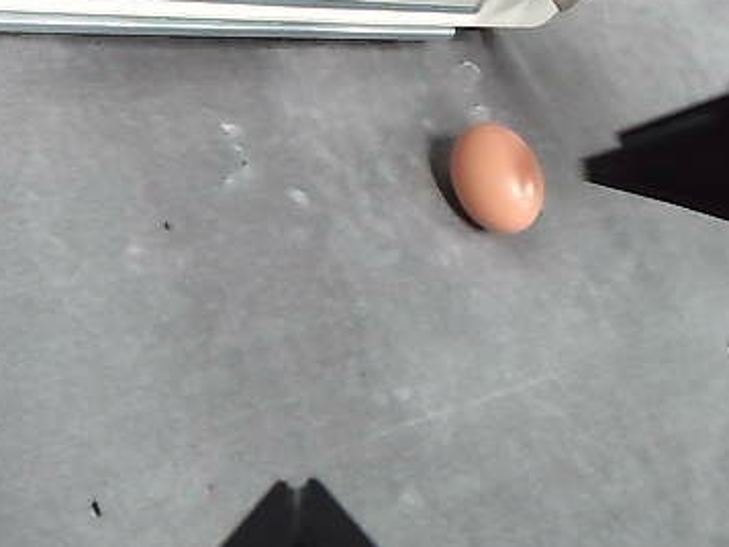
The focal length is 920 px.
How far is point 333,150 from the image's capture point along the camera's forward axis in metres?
0.457

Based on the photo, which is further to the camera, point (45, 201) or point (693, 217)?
point (693, 217)

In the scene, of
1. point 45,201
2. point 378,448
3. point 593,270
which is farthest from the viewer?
point 593,270

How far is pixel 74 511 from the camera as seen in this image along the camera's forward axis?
0.987ft

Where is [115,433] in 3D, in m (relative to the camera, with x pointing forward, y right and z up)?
(0.322, -0.088, -0.057)

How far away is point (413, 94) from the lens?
1.688 ft

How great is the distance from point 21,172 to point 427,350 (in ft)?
0.630

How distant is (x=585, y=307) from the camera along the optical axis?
1.645ft

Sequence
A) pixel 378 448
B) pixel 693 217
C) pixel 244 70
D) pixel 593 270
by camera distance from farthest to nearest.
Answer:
pixel 693 217, pixel 593 270, pixel 244 70, pixel 378 448

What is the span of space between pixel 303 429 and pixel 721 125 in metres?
0.224

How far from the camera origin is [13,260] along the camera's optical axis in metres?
0.333

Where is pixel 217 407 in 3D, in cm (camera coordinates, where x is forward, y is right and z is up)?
(35.0, -5.6, -5.1)

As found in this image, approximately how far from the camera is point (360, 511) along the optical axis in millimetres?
362

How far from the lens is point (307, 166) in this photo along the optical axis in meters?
0.441

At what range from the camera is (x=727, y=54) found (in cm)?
75.8

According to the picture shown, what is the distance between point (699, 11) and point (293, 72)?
441 millimetres

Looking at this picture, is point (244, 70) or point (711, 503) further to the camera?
point (711, 503)

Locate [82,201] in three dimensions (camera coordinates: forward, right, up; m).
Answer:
(0.362, -0.112, 0.029)

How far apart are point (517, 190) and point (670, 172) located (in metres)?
0.071

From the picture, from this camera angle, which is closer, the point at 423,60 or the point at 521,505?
the point at 521,505

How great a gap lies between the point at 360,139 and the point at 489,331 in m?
0.116

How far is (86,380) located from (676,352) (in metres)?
0.337

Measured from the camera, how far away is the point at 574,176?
21.97 inches
